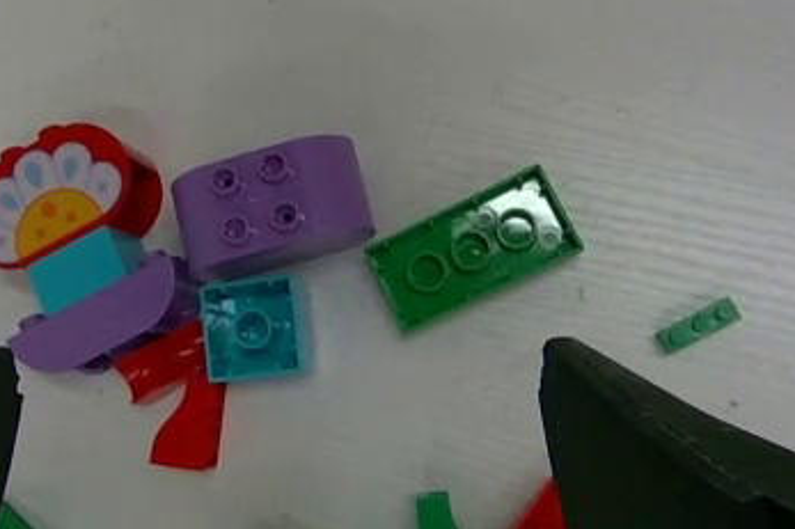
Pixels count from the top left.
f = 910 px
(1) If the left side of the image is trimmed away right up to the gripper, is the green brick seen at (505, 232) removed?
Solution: no
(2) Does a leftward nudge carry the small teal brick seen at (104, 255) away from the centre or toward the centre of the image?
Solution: away from the centre
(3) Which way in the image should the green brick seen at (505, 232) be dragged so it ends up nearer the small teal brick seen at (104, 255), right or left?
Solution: left
